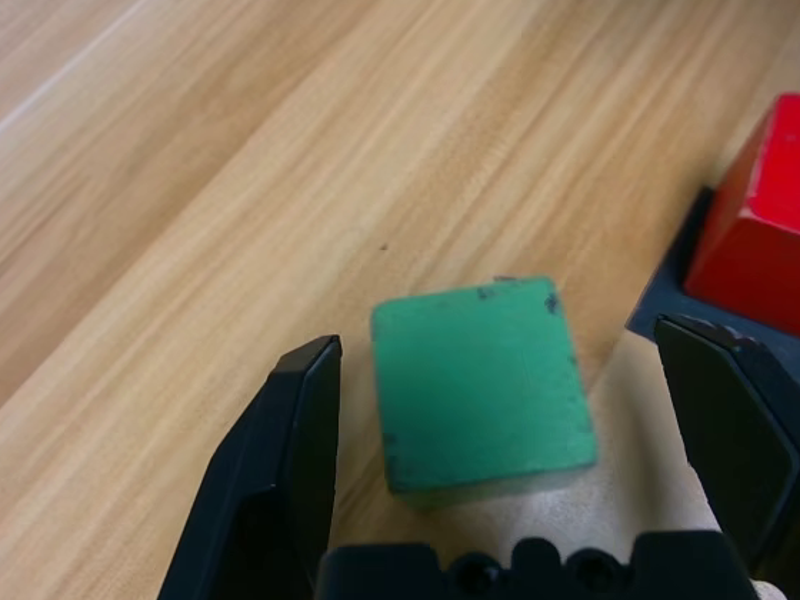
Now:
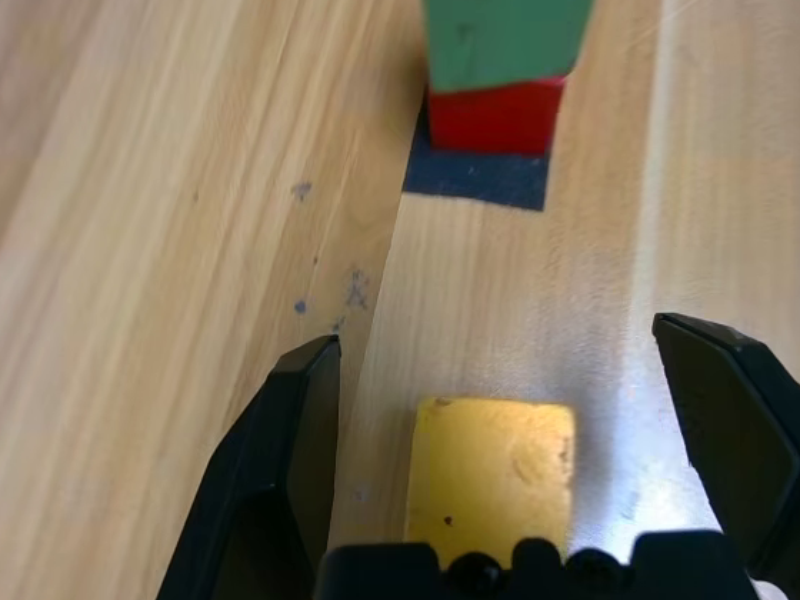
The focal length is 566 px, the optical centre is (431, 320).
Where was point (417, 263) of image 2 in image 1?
[618, 421]
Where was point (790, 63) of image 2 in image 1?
out of view
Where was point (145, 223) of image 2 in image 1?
[318, 257]
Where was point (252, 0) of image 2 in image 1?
[517, 61]
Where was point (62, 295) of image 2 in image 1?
[202, 303]
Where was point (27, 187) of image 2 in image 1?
[215, 177]
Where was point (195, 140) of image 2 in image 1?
[405, 186]
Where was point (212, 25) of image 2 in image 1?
[466, 73]
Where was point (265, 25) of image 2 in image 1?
[522, 89]
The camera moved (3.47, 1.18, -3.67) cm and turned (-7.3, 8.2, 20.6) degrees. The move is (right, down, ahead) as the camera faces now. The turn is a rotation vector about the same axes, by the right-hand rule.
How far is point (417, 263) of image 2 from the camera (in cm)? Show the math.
Same point in image 1: (618, 421)
Lens distortion: small
Without the rotation = (618, 421) rotated by (7.3, -8.2, -20.6) degrees = (542, 292)
Shift in x = 542 - 417 = 125 px
Pixels from centre = 542 - 431 = 111 px
Depth = (focal length * move right - pixels from centre * move ahead) / shift = (566 * 3.47 - 111 * (-3.67)) / 125 = (1964.02 - (-407.37)) / 125 = 2371.39 / 125 = 19.0 cm
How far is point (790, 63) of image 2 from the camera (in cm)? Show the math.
Same point in image 1: out of view, so can't triangulate
Estimated depth: about 20.2 cm
